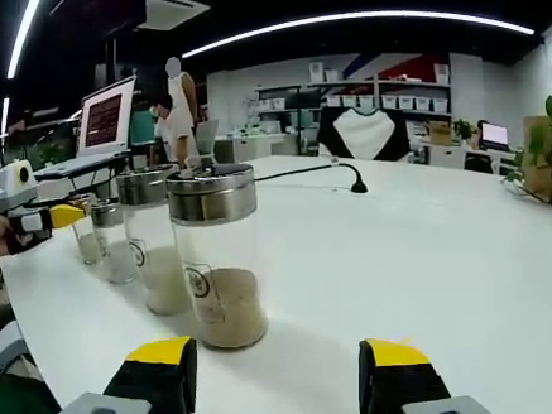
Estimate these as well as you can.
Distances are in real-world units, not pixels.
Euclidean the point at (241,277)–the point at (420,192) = 55 centimetres.
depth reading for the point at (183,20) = 273 centimetres.
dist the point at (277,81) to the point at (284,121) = 91 centimetres.
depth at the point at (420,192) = 56 centimetres.
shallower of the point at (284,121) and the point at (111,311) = The point at (111,311).
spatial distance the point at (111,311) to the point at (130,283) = 5 centimetres.
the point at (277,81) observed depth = 523 centimetres.
